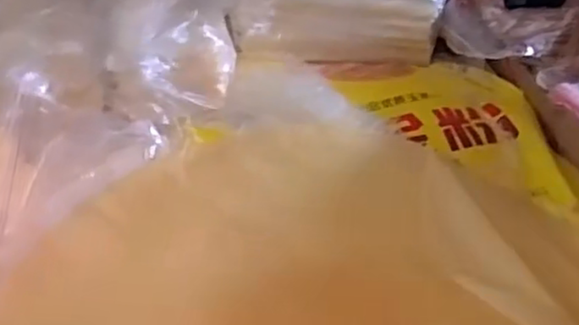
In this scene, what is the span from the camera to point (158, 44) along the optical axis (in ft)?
2.31

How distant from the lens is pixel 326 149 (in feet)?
2.41

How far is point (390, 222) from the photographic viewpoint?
0.67 metres

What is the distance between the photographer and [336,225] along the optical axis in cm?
67.5

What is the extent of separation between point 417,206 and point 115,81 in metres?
0.35

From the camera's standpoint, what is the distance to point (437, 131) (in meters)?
0.76

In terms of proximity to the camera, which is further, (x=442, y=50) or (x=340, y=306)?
(x=442, y=50)

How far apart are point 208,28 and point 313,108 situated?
15.2 centimetres

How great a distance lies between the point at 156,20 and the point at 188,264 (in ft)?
0.89

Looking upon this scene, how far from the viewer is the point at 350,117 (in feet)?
2.50

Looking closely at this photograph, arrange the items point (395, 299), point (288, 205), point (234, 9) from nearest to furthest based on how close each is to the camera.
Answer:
point (395, 299)
point (288, 205)
point (234, 9)

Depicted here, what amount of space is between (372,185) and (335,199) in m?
0.04

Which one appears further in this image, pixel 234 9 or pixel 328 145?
pixel 234 9

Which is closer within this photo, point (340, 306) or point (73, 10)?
point (340, 306)

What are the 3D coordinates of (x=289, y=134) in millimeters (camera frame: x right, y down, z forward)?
(0, -31, 748)

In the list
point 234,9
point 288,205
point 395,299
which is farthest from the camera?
point 234,9

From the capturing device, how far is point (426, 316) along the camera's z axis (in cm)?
60.3

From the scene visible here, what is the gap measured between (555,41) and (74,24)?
0.55m

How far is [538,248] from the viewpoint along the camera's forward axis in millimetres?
614

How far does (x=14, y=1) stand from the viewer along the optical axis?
2.347 ft

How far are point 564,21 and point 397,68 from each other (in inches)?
8.33

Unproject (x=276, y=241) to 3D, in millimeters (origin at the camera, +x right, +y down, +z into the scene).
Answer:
(-13, 78, 666)

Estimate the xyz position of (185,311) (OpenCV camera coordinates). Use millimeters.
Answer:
(-95, 136, 617)
